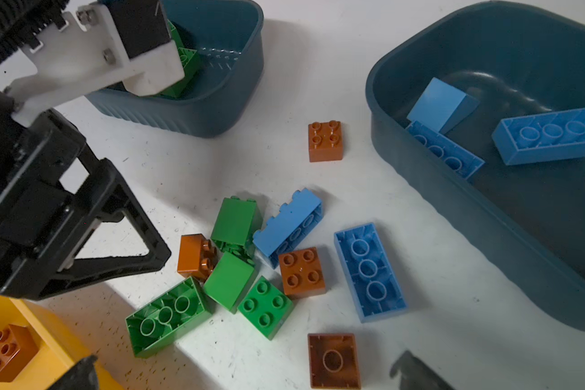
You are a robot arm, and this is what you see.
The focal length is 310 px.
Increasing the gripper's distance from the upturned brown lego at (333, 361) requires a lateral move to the left.
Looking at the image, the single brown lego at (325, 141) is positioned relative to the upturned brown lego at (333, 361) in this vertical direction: up.
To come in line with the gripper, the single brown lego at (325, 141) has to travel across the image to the left.
